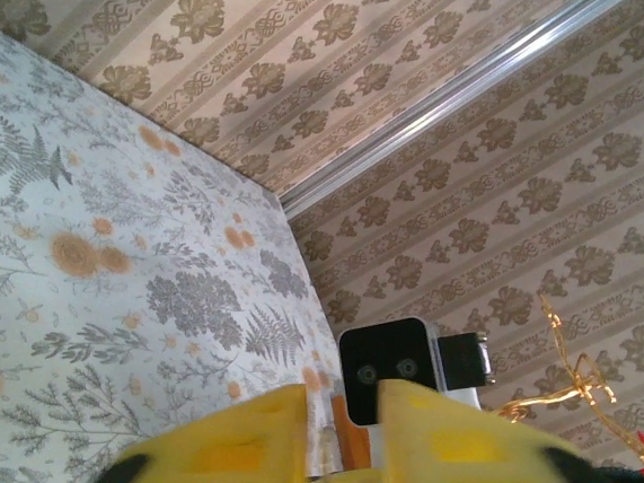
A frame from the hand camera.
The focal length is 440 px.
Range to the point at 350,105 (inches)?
Close to 31.2 inches.
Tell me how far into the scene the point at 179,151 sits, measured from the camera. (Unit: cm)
It's roughly 66.9 centimeters from the lens.
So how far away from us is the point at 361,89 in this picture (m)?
Roughly 0.770 meters from the viewpoint.
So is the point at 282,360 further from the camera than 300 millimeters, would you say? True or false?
true
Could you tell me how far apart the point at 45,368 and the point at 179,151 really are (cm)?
Approximately 41.3 centimeters.
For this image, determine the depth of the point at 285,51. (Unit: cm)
About 64.5 centimeters from the camera.
